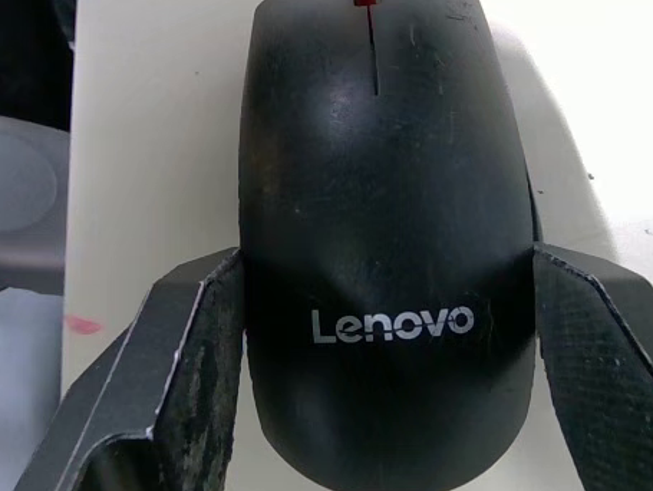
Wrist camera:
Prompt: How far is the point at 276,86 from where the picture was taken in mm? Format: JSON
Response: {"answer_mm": 105}

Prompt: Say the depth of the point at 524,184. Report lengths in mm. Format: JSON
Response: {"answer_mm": 106}

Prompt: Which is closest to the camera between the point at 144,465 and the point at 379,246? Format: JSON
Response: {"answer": "point at 144,465"}

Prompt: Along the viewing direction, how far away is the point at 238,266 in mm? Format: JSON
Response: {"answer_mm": 96}

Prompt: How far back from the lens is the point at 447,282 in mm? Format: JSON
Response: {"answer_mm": 87}

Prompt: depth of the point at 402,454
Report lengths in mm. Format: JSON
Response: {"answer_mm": 89}

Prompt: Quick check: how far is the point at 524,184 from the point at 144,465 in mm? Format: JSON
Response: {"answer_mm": 82}

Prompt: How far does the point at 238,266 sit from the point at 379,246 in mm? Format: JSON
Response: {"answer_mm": 25}

